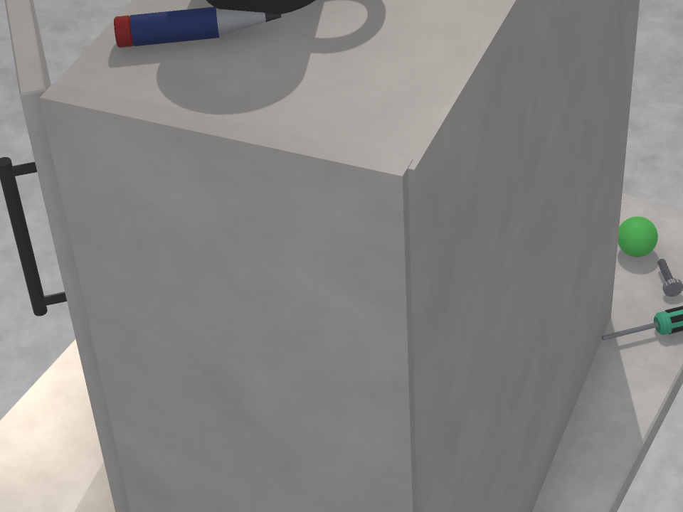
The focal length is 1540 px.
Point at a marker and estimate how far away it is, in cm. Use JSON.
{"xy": [183, 25], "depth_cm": 83.8}
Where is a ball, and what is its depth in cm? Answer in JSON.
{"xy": [637, 236], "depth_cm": 149.3}
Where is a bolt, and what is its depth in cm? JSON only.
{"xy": [670, 283], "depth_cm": 146.4}
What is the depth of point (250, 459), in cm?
95.0
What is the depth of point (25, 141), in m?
3.123
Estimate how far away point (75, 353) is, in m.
1.459
